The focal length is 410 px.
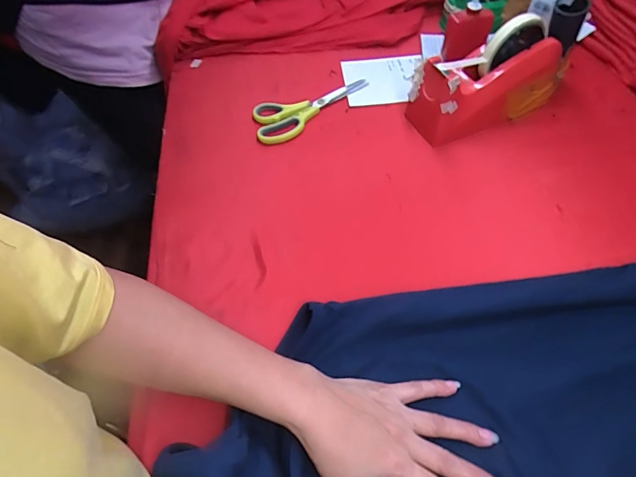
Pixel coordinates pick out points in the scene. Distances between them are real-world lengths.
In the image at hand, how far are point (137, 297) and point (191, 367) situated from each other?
0.230 ft

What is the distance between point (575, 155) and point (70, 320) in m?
0.577

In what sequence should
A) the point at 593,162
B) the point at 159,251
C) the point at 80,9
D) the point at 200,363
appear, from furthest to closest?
the point at 80,9 > the point at 593,162 > the point at 159,251 > the point at 200,363

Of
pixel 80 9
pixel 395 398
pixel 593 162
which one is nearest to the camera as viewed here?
pixel 395 398

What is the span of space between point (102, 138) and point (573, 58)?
1.140 metres

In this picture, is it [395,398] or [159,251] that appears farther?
[159,251]

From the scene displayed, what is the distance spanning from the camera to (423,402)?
35.6 centimetres

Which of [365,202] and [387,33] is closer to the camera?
[365,202]

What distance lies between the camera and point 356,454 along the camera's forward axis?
1.011ft

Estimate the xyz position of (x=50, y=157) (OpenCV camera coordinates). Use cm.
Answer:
(-80.5, -24.5, 123.0)

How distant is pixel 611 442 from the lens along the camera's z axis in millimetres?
339

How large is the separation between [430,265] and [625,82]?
0.428 m

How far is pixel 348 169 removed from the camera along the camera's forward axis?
510mm

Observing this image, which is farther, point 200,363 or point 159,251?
point 159,251

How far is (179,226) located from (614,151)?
0.553 meters

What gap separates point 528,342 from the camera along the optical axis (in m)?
0.380

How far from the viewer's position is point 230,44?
2.140 ft

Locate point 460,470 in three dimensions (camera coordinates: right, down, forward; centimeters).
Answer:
(11.2, 18.2, 32.1)

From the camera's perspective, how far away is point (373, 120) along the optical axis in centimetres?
57.2

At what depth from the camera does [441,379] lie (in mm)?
367

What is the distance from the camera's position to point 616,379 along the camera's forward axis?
361 mm

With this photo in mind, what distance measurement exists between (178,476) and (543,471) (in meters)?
0.283

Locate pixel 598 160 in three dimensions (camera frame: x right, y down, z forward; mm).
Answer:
(354, -99, 517)
